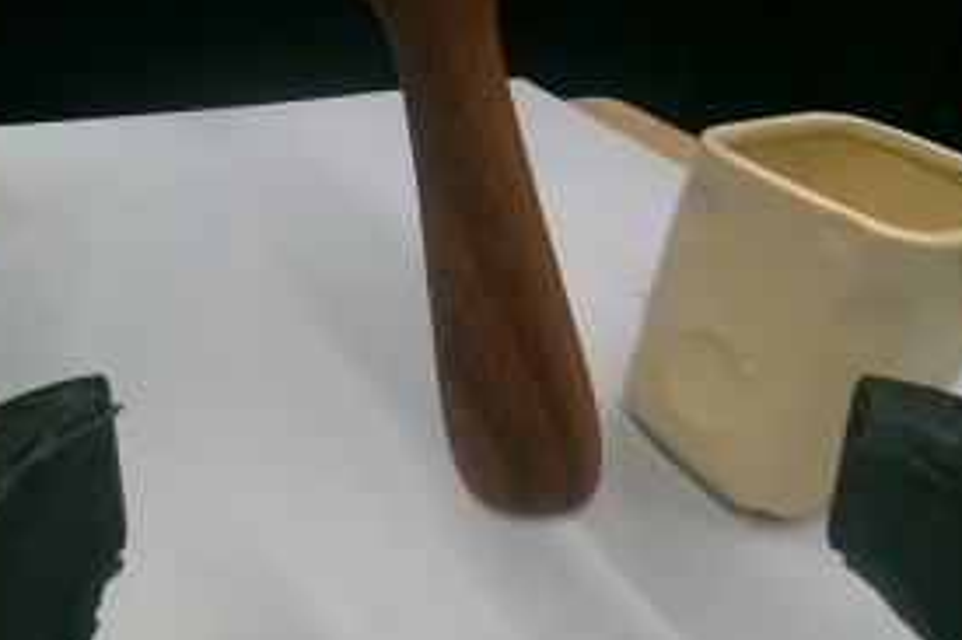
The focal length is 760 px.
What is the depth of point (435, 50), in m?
0.137
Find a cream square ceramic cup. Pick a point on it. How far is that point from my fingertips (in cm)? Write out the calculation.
Where the fingertips would meet: pixel (471, 397), depth ~ 11.2 cm
Cream square ceramic cup: pixel (858, 239), depth ~ 19.2 cm
Forward = object depth - fingertip depth = 19.2 - 11.2 = 8.0 cm
Right of the fingertips ~ 10.5 cm
Down from the fingertips ~ -3.5 cm
Straight-line distance = sqrt(forward**2 + right**2 + down**2) = sqrt(8.0**2 + 10.5**2 + (-3.5)**2) = 13.7 cm
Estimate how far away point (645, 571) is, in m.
0.234
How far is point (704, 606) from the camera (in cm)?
22.6
